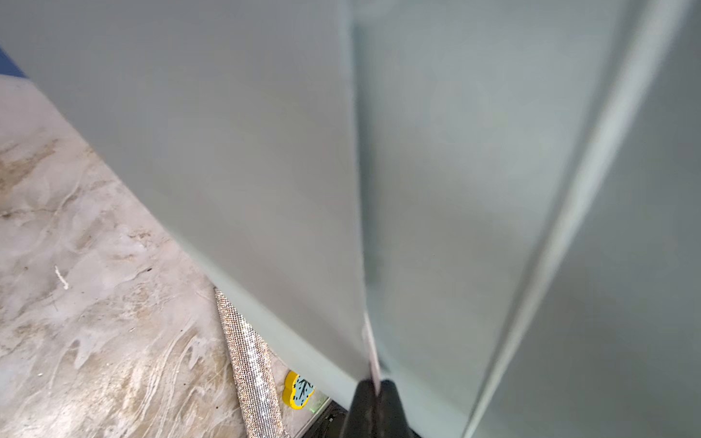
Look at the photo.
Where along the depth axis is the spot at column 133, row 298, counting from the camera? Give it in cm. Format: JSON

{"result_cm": 30.0}

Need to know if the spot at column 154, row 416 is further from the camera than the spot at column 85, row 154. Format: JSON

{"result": true}

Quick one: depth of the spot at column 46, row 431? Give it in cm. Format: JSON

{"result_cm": 26.1}

